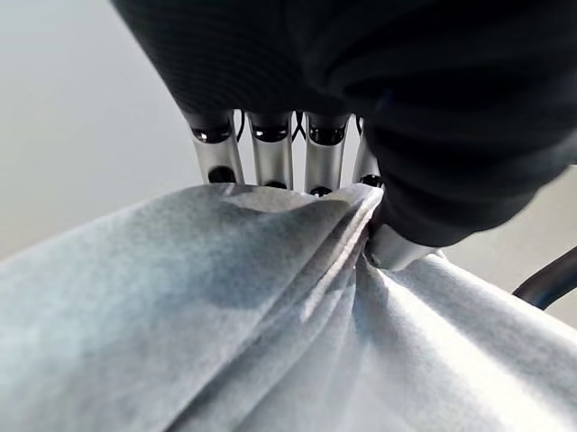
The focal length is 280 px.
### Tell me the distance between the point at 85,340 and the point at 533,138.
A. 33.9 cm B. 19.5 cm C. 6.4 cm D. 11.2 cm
D

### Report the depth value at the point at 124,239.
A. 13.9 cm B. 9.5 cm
B

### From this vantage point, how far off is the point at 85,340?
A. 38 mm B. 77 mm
B

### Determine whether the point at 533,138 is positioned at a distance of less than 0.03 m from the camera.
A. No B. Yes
A

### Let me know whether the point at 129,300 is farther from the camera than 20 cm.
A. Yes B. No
B

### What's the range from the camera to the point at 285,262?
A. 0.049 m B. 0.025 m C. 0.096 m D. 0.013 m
C

